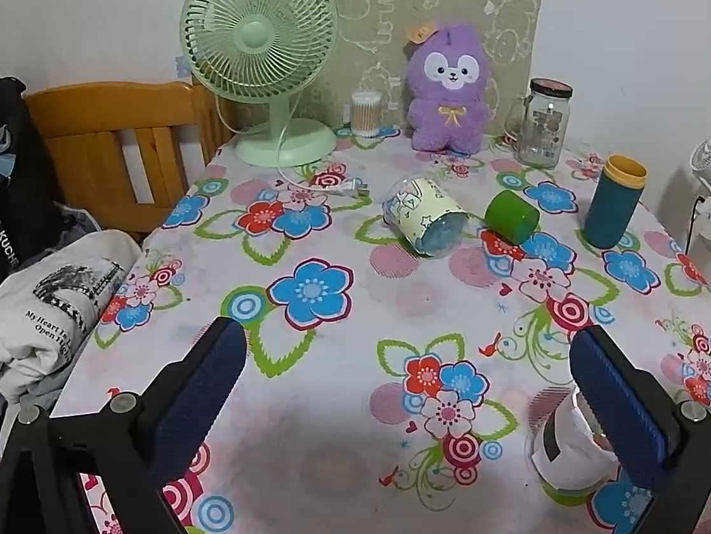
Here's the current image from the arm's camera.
distance from the purple plush at (449,68) to the cup at (621,180) is roughly 0.33 meters
The purple plush at (449,68) is approximately 0.13 meters in width.
